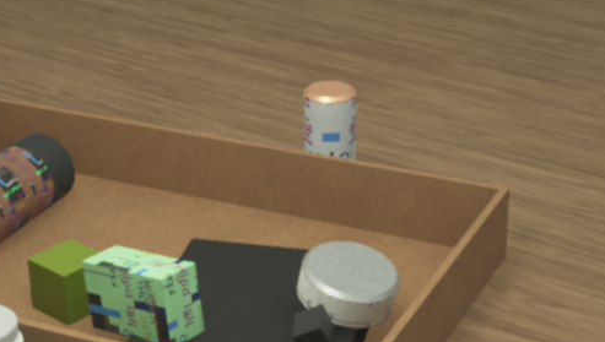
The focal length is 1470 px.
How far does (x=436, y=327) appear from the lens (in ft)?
4.134

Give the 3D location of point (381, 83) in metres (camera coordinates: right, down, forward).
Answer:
(0.099, -0.110, 1.857)

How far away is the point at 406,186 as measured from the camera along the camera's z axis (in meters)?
1.445

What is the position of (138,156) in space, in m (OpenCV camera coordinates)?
(-0.177, -0.016, 1.572)

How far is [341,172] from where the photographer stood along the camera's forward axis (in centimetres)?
147.1

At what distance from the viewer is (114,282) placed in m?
1.240

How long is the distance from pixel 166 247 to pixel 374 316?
0.301 metres

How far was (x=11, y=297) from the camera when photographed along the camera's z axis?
4.495 feet

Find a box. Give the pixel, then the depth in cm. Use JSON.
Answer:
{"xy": [144, 296], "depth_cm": 122.0}

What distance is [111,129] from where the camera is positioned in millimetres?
1573

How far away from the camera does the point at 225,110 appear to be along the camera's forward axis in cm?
178.3

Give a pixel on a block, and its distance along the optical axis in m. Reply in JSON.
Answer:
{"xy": [313, 331], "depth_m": 1.195}

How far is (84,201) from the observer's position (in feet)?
5.096
